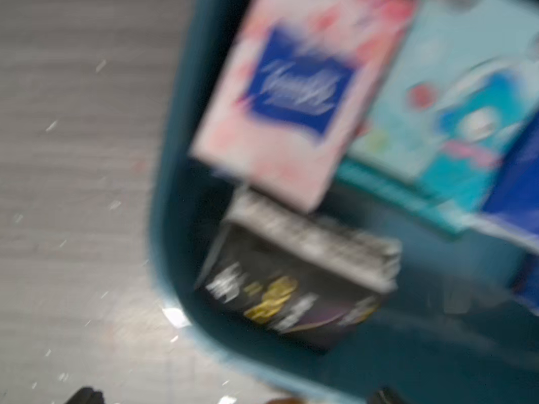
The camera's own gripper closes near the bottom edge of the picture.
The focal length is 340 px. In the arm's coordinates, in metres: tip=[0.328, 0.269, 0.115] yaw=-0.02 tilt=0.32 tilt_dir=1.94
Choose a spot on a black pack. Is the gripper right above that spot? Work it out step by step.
Black pack: pixel (289, 291)
Spot straight below the gripper: (261, 324)
Error right in the image ~ 0.011 m
Error up in the image ~ 0.016 m
Image right, in the arm's axes = (cos(yaw), sin(yaw)) = (cos(-0.02), sin(-0.02)) = (1.000, -0.020)
Image up, in the arm's axes = (-sin(yaw), cos(yaw)) = (0.020, 1.000)
Move = error right * image right + error up * image up = 0.011 * (1.000, -0.020) + 0.016 * (0.020, 1.000) = (0.011, 0.016) m
Goal = tip + move = (0.328, 0.269) + (0.011, 0.016) = (0.339, 0.285) m
Length of the move = sqrt(0.011**2 + 0.016**2) = 0.019 m
Lined up (within 0.02 m)? 0.019 < 0.02, so yes
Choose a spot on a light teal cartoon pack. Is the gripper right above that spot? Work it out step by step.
Light teal cartoon pack: pixel (457, 87)
Spot straight below the gripper: (261, 324)
Error right in the image ~ 0.063 m
Error up in the image ~ 0.083 m
Image right, in the arm's axes = (cos(yaw), sin(yaw)) = (cos(-0.02), sin(-0.02)) = (1.000, -0.020)
Image up, in the arm's axes = (-sin(yaw), cos(yaw)) = (0.020, 1.000)
Move = error right * image right + error up * image up = 0.063 * (1.000, -0.020) + 0.083 * (0.020, 1.000) = (0.065, 0.082) m
Goal = tip + move = (0.328, 0.269) + (0.065, 0.082) = (0.393, 0.351) m
Length of the move = sqrt(0.065**2 + 0.082**2) = 0.105 m
Lined up (within 0.02 m)? 0.105 >= 0.02, so no
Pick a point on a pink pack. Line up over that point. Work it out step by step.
Pink pack: pixel (299, 76)
Spot straight below the gripper: (261, 324)
Error right in the image ~ 0.012 m
Error up in the image ~ 0.087 m
Image right, in the arm's axes = (cos(yaw), sin(yaw)) = (cos(-0.02), sin(-0.02)) = (1.000, -0.020)
Image up, in the arm's axes = (-sin(yaw), cos(yaw)) = (0.020, 1.000)
Move = error right * image right + error up * image up = 0.012 * (1.000, -0.020) + 0.087 * (0.020, 1.000) = (0.014, 0.087) m
Goal = tip + move = (0.328, 0.269) + (0.014, 0.087) = (0.342, 0.356) m
Length of the move = sqrt(0.014**2 + 0.087**2) = 0.088 m
Lined up already (within 0.02 m)? 0.088 >= 0.02, so no
